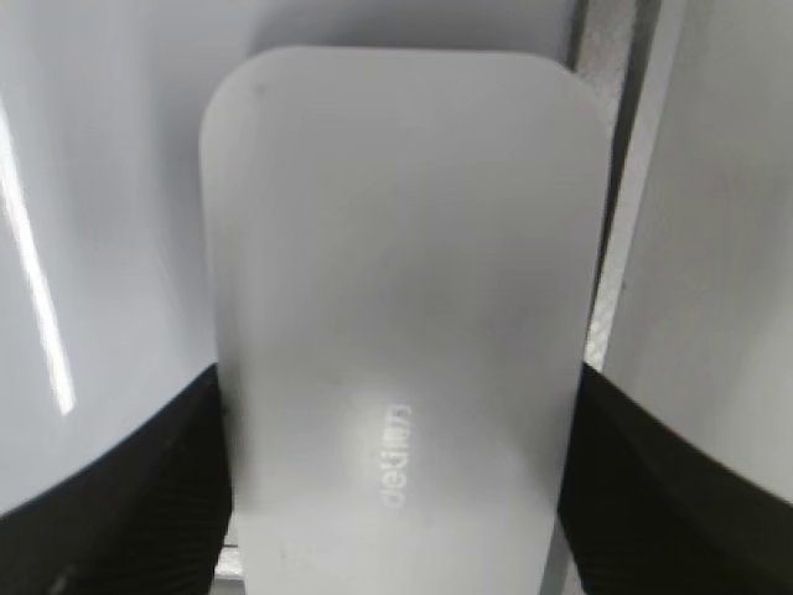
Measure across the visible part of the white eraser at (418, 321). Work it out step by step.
Real span: about 6.0 cm
Edge pixels: (217, 321), (586, 321)
Span in pixels = 586 - 217 = 369 px
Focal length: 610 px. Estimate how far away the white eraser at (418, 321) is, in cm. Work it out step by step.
Distance = focal length * real span / span in pixels = 610 * 6.0 / 369 = 9.9 cm
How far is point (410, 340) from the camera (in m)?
0.099
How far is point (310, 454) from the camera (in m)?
0.105
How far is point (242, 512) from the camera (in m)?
0.110
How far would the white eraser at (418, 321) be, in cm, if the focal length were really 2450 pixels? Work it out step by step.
Distance = focal length * real span / span in pixels = 2450 * 6.0 / 369 = 39.8 cm
